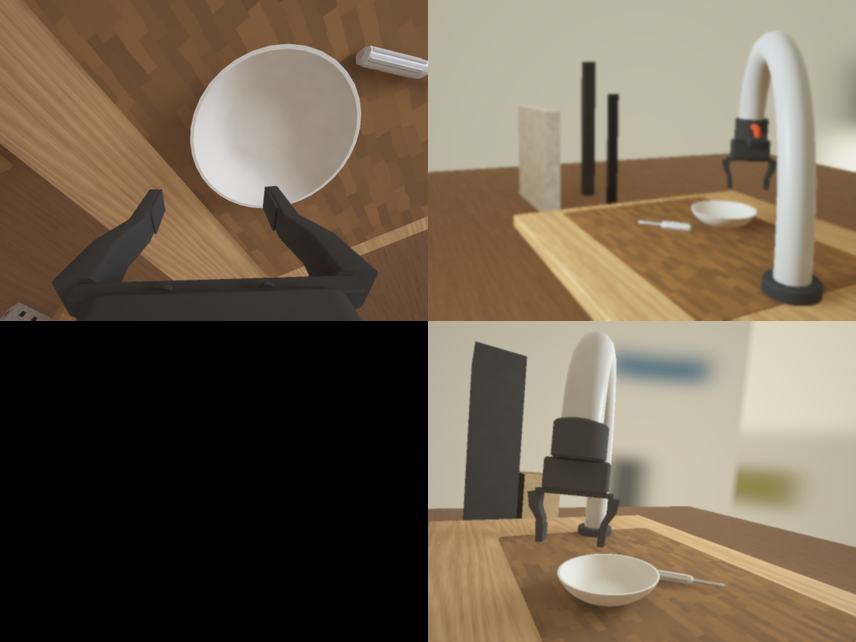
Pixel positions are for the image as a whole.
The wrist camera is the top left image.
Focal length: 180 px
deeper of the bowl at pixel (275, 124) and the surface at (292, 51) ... The bowl at pixel (275, 124)
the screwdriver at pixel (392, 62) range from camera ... 0.150 m
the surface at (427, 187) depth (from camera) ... 0.222 m
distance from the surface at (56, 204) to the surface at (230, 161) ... 1.322 m
